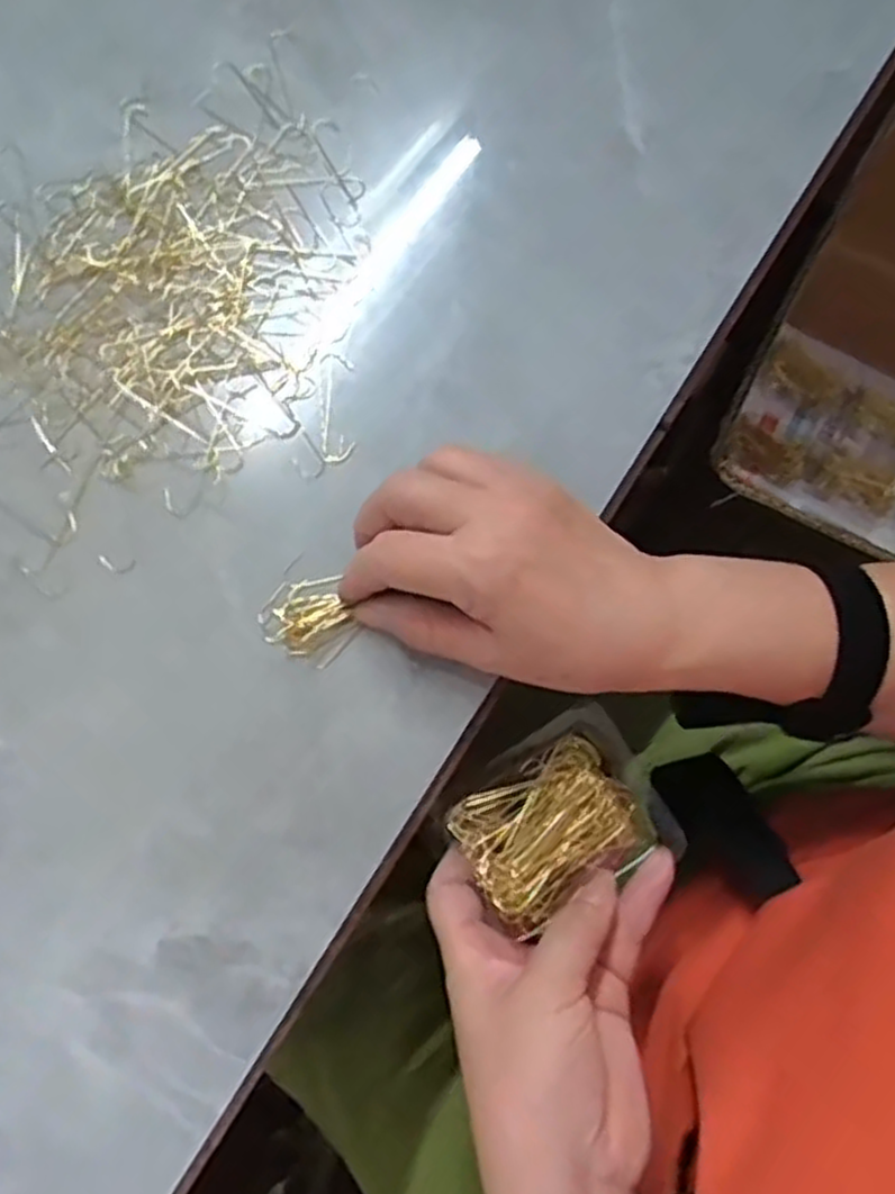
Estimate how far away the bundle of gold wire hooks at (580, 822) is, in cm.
35.8
